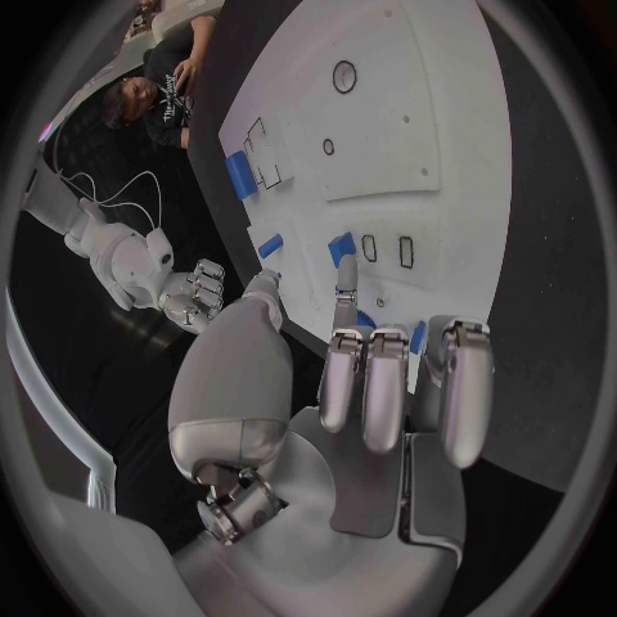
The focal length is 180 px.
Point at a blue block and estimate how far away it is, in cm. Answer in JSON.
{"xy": [241, 174], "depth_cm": 22.3}
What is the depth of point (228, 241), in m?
0.497
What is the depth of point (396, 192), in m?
0.117
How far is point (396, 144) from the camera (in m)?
0.094
